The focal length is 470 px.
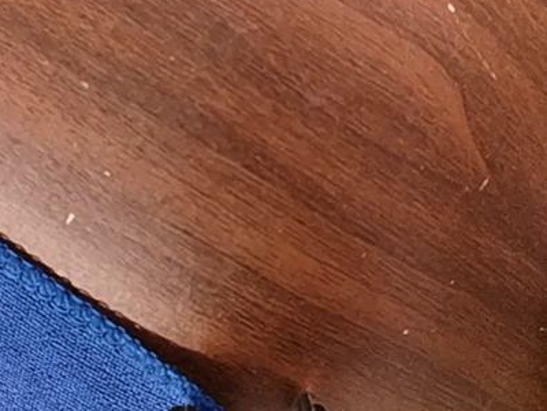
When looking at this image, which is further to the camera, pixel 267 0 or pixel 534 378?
pixel 534 378

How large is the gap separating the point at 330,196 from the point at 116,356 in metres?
0.059

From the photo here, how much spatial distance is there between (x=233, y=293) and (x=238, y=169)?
0.026 m

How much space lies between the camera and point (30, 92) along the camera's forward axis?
0.280 feet

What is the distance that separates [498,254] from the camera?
97mm

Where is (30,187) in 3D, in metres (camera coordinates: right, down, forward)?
(-0.052, -0.003, 0.090)

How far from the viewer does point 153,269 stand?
0.094 metres

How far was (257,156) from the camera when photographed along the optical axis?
9.0 cm

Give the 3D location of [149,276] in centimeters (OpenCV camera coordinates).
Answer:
(-2.6, 1.5, 9.5)

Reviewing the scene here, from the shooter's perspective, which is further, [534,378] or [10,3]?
[534,378]

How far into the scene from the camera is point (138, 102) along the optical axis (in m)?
0.087

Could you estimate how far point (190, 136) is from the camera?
0.292 ft

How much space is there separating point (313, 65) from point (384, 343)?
0.062 meters

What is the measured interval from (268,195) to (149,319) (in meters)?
0.038

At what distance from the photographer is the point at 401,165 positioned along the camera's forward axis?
0.092m

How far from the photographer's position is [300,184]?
0.302 ft

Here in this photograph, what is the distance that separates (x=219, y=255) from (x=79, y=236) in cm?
3.0

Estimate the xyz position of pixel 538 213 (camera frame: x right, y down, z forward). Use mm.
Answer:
(62, 2, 96)

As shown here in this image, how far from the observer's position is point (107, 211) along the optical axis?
91 mm

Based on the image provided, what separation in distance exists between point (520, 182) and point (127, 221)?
86 millimetres
